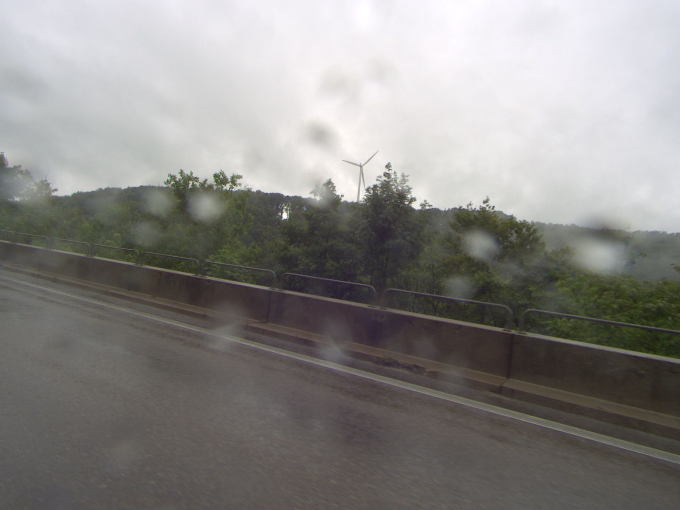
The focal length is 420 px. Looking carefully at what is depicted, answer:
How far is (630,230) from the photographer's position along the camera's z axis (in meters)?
17.9

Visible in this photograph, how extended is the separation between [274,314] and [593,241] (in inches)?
643

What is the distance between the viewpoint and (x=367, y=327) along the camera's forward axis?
791 centimetres

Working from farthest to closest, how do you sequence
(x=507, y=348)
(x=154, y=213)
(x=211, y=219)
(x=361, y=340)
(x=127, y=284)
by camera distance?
1. (x=154, y=213)
2. (x=211, y=219)
3. (x=127, y=284)
4. (x=361, y=340)
5. (x=507, y=348)

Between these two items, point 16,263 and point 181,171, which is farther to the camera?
point 181,171

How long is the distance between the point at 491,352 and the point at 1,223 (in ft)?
99.6

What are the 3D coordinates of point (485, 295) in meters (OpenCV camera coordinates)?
(5.02, 1.35, 14.53)

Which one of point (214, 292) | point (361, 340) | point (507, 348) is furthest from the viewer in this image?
point (214, 292)

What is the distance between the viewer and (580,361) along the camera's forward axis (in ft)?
20.3

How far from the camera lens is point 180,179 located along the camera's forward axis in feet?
66.4

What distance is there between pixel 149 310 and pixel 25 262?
8.48 metres

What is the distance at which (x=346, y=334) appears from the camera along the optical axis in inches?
320

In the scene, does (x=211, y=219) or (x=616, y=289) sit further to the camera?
(x=211, y=219)

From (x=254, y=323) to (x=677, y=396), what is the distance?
23.9 feet

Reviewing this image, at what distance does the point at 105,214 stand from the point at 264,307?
19672 millimetres

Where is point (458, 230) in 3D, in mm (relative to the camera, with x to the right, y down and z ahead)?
(4746, -931, 16826)

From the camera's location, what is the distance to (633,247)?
18.3m

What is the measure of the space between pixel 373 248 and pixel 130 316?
23.3 ft

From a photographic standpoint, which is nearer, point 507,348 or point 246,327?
point 507,348

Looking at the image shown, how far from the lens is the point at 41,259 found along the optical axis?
46.6ft

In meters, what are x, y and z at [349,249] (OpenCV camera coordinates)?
(0.37, -0.20, 15.69)

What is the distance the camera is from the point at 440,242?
57.4ft

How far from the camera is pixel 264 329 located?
8354 mm
